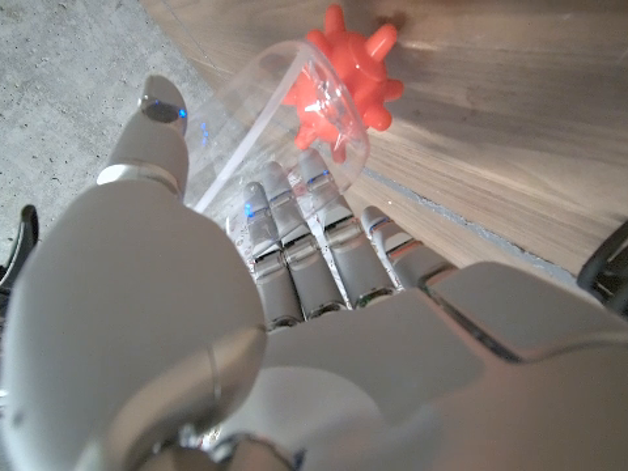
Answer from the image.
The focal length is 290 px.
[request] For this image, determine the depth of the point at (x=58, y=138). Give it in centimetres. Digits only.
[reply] 57.1
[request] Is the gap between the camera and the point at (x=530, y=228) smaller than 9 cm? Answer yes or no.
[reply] no
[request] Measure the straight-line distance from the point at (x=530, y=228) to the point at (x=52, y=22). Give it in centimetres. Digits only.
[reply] 79.2
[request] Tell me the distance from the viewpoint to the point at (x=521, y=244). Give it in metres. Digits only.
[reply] 0.225
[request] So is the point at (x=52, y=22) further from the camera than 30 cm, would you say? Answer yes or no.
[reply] yes
